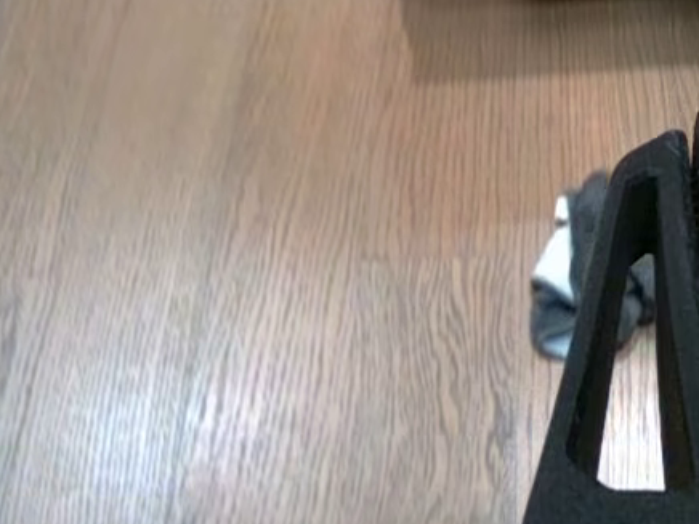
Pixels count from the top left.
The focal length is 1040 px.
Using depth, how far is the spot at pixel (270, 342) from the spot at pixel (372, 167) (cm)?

17.6 cm.

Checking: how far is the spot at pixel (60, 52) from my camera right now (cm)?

106.9 cm.

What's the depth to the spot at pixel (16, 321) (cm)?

92.9 cm.

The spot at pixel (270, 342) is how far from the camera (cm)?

86.1 cm.

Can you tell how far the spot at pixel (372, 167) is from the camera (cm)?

91.9 cm.

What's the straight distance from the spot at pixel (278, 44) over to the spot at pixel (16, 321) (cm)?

33.3 cm.

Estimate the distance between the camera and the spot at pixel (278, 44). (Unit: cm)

101.4 cm.

